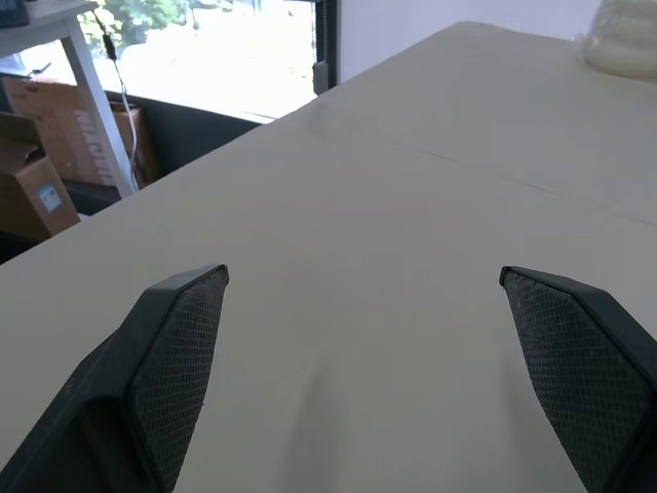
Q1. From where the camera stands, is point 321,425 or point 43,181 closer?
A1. point 321,425

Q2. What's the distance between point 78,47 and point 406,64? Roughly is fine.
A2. 0.99 metres

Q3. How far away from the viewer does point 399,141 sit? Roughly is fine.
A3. 0.33 metres

